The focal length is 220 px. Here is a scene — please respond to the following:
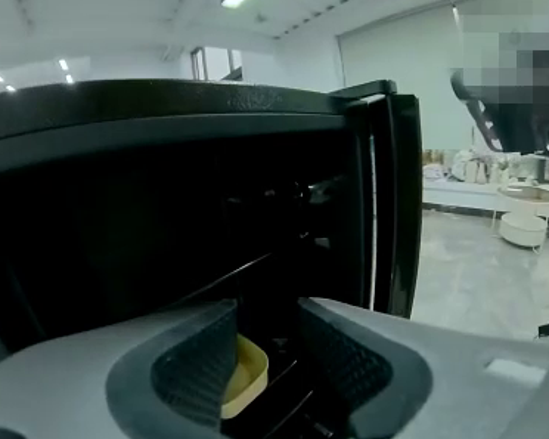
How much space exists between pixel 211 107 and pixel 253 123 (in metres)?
0.028

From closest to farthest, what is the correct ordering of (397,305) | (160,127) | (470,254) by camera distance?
(160,127)
(397,305)
(470,254)

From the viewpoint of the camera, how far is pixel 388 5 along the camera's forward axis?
1.949 metres

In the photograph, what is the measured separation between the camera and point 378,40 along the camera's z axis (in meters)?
2.420

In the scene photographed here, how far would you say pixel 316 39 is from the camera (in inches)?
113.90

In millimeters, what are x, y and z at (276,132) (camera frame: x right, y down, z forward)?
(2, -58, 142)

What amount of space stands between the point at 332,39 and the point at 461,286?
3.563 m

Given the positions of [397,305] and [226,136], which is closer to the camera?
[226,136]

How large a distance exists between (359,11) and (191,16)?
2.313 metres

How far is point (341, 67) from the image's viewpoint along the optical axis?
2.974 m

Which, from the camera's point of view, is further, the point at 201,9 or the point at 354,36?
the point at 354,36

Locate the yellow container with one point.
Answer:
(247, 374)

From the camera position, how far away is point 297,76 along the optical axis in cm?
345.7

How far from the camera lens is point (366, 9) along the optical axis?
84.86 inches

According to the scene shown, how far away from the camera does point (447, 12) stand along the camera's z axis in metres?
1.628

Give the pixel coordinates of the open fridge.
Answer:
(96, 220)

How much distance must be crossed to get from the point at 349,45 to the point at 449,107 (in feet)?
5.835

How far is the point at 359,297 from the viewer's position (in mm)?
294

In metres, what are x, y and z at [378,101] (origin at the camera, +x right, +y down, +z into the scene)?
(0.111, -0.123, 0.204)
